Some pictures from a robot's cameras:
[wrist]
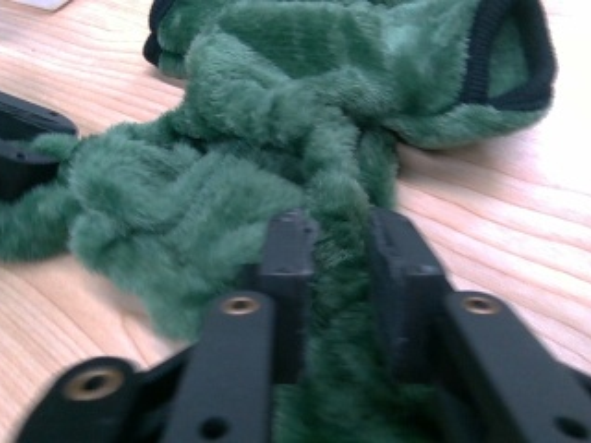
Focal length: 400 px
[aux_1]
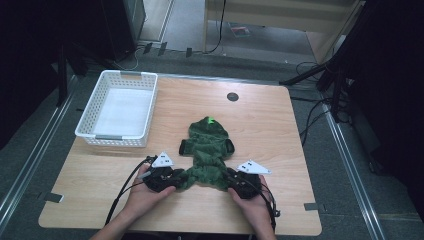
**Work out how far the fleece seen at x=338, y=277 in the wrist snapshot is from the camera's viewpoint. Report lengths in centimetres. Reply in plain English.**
Approximately 9.6 centimeters.

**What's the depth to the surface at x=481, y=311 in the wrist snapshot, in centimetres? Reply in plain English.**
Close to 6.8 centimeters.

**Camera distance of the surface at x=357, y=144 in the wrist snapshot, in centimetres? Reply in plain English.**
Estimated at 13.7 centimeters.

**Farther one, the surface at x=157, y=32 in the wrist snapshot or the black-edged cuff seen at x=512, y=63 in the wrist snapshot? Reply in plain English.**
The more distant is the surface at x=157, y=32 in the wrist snapshot.

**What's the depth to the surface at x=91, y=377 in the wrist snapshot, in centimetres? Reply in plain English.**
That's 5.9 centimeters.

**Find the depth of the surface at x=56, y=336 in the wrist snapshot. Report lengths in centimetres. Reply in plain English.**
Roughly 13.6 centimeters.

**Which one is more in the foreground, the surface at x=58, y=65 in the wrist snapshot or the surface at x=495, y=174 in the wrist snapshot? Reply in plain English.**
Should be the surface at x=495, y=174 in the wrist snapshot.

